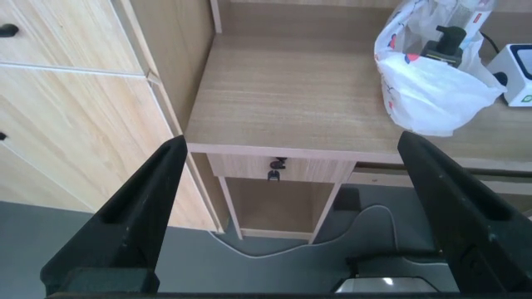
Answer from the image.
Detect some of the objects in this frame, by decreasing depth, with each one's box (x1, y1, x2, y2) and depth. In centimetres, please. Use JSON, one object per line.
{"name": "wooden cabinet", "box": [221, 178, 339, 243], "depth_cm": 105.6}
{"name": "black plastic part", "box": [268, 170, 280, 182], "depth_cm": 54.3}
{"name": "black plastic part", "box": [494, 72, 508, 86], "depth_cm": 54.2}
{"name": "black plastic part", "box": [269, 158, 287, 170], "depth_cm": 51.7}
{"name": "black plastic part", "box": [421, 26, 466, 67], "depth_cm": 46.3}
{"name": "wooden cabinet", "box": [0, 0, 229, 233], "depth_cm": 46.2}
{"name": "white plastic bag", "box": [374, 0, 506, 136], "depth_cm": 44.0}

